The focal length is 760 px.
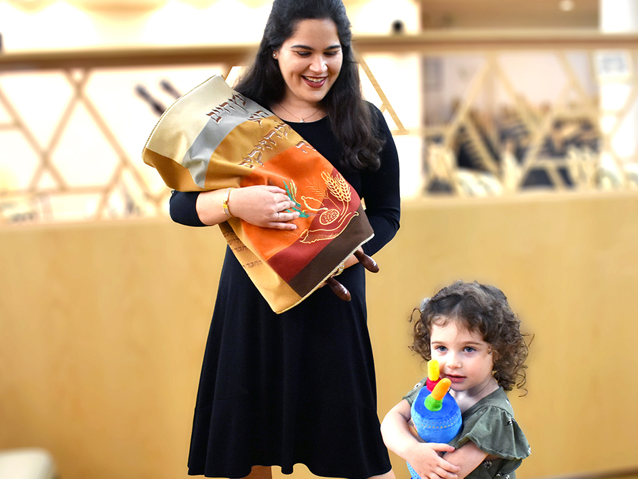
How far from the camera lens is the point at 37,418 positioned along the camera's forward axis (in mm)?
3132

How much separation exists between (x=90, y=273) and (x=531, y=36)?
214cm

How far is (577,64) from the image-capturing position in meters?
2.05

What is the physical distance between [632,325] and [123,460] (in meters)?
2.28

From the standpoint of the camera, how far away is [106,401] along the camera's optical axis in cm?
314

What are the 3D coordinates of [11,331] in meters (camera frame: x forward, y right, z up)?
(3.00, -1.20, -0.36)

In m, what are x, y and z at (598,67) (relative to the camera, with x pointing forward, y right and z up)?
(2.34, 0.86, 0.53)

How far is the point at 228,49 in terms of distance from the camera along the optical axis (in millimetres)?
1120

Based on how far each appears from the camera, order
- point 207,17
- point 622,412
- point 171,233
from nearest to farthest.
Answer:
point 171,233, point 622,412, point 207,17

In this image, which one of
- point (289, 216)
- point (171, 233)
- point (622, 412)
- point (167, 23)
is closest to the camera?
point (289, 216)

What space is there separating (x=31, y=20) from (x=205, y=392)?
9.25m

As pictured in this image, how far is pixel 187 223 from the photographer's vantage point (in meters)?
0.44

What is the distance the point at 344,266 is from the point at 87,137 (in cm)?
71

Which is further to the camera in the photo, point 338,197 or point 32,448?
point 32,448

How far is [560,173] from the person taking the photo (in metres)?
3.06

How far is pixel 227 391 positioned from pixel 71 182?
5.01 ft

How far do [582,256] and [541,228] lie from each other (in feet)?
0.88

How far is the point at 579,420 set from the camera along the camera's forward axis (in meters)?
3.34

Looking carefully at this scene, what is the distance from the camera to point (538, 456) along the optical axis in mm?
3241

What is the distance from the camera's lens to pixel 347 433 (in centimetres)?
45

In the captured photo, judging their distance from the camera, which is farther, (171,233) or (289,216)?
(171,233)

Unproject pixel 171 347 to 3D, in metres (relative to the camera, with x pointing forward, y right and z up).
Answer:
(3.06, -0.59, -0.43)

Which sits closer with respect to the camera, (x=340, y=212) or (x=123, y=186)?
(x=340, y=212)
